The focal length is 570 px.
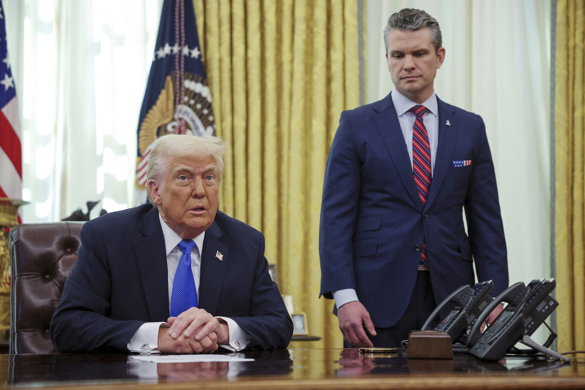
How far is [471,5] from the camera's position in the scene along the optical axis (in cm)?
392

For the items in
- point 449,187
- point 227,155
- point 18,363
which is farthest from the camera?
point 227,155

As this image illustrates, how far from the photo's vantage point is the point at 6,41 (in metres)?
3.46

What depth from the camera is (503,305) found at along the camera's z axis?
1.96m

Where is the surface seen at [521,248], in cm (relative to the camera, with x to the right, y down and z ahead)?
(153, 35, 378)

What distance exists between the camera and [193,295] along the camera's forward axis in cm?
161

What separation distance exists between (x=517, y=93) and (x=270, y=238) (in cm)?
196

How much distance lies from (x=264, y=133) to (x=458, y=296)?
248 centimetres

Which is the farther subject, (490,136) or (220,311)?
(490,136)

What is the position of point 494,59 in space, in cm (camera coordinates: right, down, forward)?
(139, -93, 388)

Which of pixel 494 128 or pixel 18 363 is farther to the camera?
pixel 494 128

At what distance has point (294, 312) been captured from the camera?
3.26 meters

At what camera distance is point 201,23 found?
3629 millimetres

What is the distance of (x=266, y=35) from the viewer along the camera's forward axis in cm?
366

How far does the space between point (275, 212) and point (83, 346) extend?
2.23 m

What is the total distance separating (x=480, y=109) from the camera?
3855mm

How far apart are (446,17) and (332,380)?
364 centimetres

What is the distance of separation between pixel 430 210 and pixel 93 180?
7.88 feet

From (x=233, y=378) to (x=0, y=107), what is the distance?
3.19m

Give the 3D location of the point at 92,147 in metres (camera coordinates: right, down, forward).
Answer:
(-1.28, -0.30, 3.63)

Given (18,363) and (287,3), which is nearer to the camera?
(18,363)

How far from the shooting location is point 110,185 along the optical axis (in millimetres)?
3604

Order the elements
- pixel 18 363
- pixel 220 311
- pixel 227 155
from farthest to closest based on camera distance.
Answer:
1. pixel 227 155
2. pixel 220 311
3. pixel 18 363
